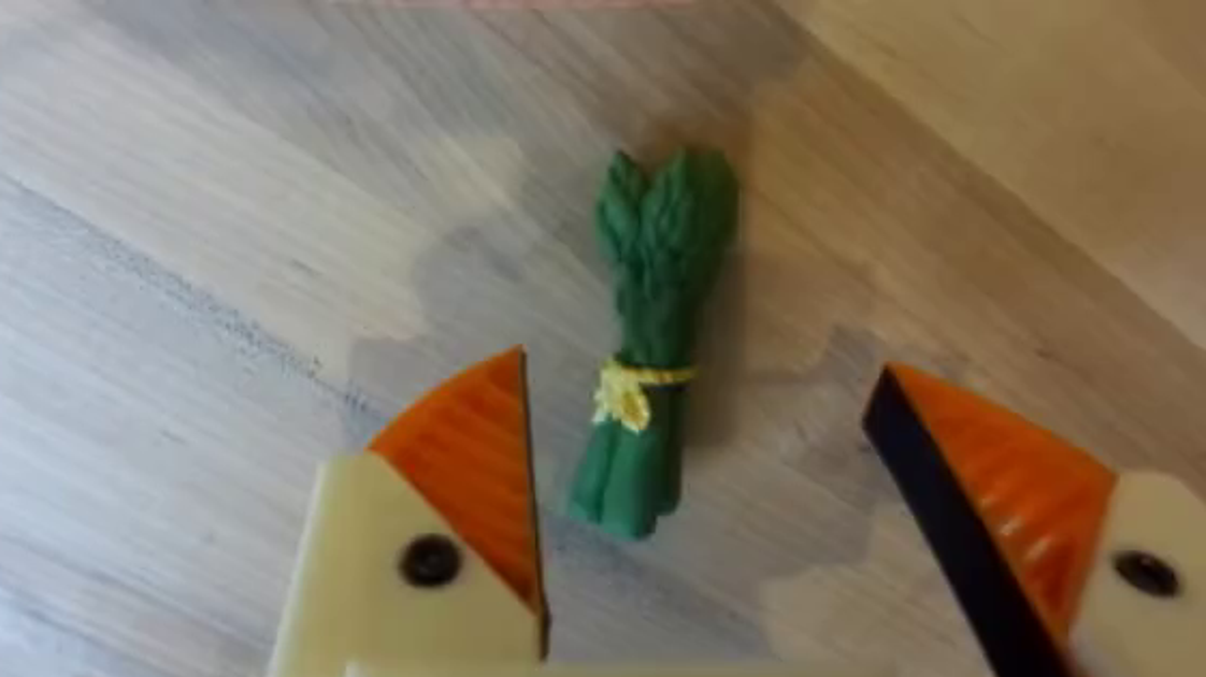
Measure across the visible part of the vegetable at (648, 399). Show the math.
True size: about 9.5 cm
Edge pixels: (636, 539), (671, 160)
Size in the image = sqrt((671 - 636)^2 + (539 - 160)^2) = 381 px
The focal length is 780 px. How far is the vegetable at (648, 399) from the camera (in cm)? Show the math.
Depth = focal length * true size / size in the image = 780 * 9.5 / 381 = 19.4 cm
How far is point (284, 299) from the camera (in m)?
0.21
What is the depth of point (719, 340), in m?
0.22
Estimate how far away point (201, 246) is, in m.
0.21
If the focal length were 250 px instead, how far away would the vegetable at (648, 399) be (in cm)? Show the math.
Depth = focal length * true size / size in the image = 250 * 9.5 / 381 = 6.2 cm
